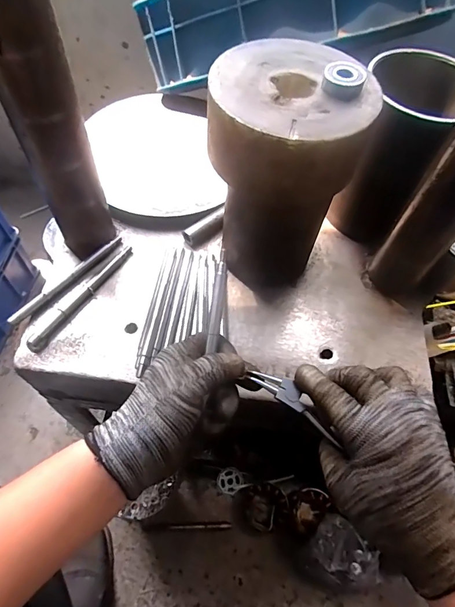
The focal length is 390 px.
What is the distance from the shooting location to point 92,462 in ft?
0.94

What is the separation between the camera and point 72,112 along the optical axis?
1.173 feet

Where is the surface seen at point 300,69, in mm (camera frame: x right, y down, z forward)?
(65, -209, 348)

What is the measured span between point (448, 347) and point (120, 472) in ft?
1.52

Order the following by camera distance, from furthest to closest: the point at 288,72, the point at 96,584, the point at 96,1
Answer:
the point at 96,1 → the point at 96,584 → the point at 288,72

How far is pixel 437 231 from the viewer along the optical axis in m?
0.41

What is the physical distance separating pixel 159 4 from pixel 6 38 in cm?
35.6

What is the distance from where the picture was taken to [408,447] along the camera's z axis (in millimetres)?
272

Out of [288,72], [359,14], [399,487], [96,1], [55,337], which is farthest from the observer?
[96,1]

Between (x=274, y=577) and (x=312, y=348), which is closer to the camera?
(x=312, y=348)

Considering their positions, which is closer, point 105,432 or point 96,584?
point 105,432

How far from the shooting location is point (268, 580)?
695 mm

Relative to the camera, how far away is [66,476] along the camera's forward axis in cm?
28.1

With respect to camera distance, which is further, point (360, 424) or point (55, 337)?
point (55, 337)

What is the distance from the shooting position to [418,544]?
10.22 inches

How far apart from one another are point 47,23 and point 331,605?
898mm

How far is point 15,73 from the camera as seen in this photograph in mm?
304

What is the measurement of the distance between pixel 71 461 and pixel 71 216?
276mm

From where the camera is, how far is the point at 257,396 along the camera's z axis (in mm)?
412

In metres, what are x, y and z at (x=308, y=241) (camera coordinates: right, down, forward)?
(0.092, -0.070, 0.440)

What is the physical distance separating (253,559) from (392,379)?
0.57 meters

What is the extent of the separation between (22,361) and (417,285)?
465mm

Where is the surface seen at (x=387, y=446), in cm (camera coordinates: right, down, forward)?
(11.1, 9.9, 27.1)
